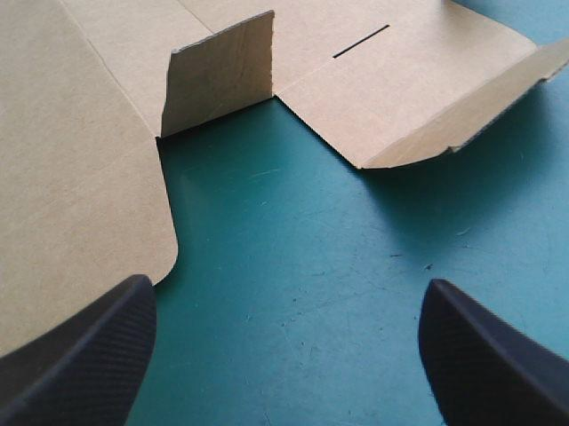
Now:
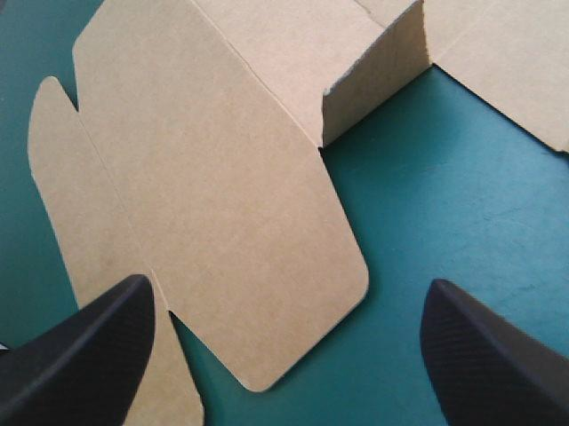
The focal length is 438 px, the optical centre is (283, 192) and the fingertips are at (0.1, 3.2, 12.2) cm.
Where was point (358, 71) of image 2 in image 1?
[209, 49]
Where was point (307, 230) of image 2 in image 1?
[122, 210]
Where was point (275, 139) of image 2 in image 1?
[112, 126]
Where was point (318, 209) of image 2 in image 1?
[141, 192]
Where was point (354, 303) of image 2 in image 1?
[156, 281]
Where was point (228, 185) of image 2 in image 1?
[44, 164]
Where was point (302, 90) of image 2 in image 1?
[153, 91]
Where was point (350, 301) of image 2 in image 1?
[153, 279]
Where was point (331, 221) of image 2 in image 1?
[151, 203]
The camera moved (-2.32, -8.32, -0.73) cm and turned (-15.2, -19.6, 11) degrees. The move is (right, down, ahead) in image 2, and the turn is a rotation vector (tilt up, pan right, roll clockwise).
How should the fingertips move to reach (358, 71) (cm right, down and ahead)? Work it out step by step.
In image 1: (209, 49)
Lens distortion: small
With the camera's turn undone = (209, 49) rotated by (15.2, 19.6, -11) degrees = (319, -89)
Shift in y = -89 - 71 = -160 px
Pixels from centre = -89 - 192 = -281 px
Depth = (focal length · move down - pixels from centre · move ahead) / shift = (438 · (-8.32) - (-281) · (-0.73)) / (-160) = (-3644.16 - 205.13) / (-160) = -3849.29 / (-160) = 24.1 cm
Right of the camera = (x - centre x) · depth / focal length = (358 - 283) · 24.1 / 438 = 4.1 cm
Down from the camera = (y - centre y) · depth / focal length = (71 - 192) · 24.1 / 438 = -6.7 cm
Offset = (right, down, depth) - fingertips = (4.1, -6.7, 24.1) - (0.1, 3.2, 12.2) = (4.0, -9.9, 11.9) cm
Would the fingertips close on that exact spot? no
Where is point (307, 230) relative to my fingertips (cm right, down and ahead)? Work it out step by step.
In image 1: (122, 210)
Lens distortion: small
With the camera's turn undone = (122, 210) rotated by (15.2, 19.6, -11) degrees = (272, 110)
Shift in y = 110 - 230 = -120 px
Pixels from centre = 110 - 192 = -82 px
Depth = (focal length · move down - pixels from centre · move ahead) / shift = (438 · (-8.32) - (-82) · (-0.73)) / (-120) = (-3644.16 - 59.86) / (-120) = -3704.02 / (-120) = 30.9 cm
Right of the camera = (x - centre x) · depth / focal length = (307 - 283) · 30.9 / 438 = 1.7 cm
Down from the camera = (y - centre y) · depth / focal length = (230 - 192) · 30.9 / 438 = 2.7 cm
Offset = (right, down, depth) - fingertips = (1.7, 2.7, 30.9) - (0.1, 3.2, 12.2) = (1.6, -0.5, 18.7) cm
Would the fingertips close on that exact spot? no
